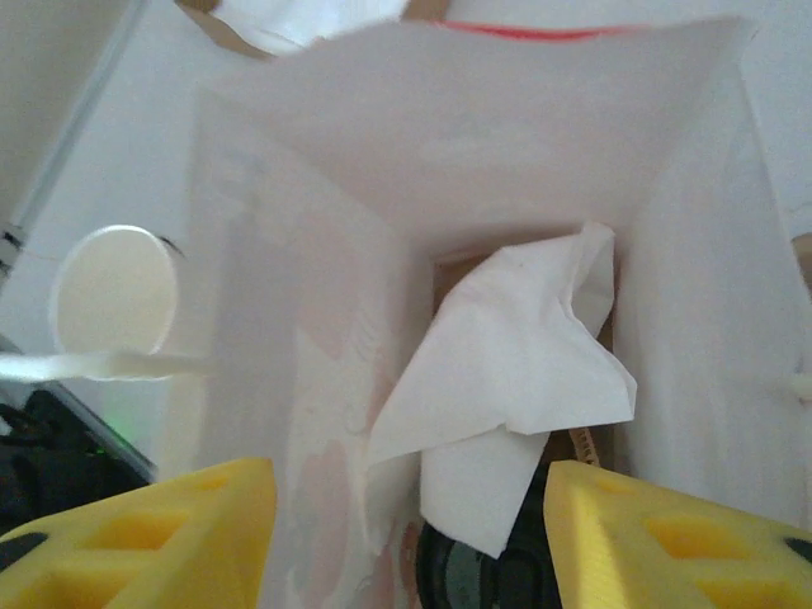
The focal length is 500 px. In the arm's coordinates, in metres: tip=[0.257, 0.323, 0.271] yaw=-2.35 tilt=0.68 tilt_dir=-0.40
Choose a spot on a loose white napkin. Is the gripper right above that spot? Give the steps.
Loose white napkin: at (508, 368)
Spot straight below the gripper: (497, 425)
Gap right in the picture ≈ 0.006 m
Gap up in the picture ≈ 0.025 m
Picture right, in the arm's axes = (cos(yaw), sin(yaw)) = (cos(-2.35), sin(-2.35)) = (-0.703, -0.711)
Picture up, in the arm's axes = (-sin(yaw), cos(yaw)) = (0.711, -0.703)
Move = gap right · picture right + gap up · picture up = 0.006 · (-0.703, -0.711) + 0.025 · (0.711, -0.703) = (0.014, -0.022) m
Goal = tip + move = (0.257, 0.323) + (0.014, -0.022) = (0.271, 0.301) m
Length of the move = √(0.014² + (-0.022)²) = 0.026 m
Lined up (within 0.02 m)? 0.026 ≥ 0.02, so no
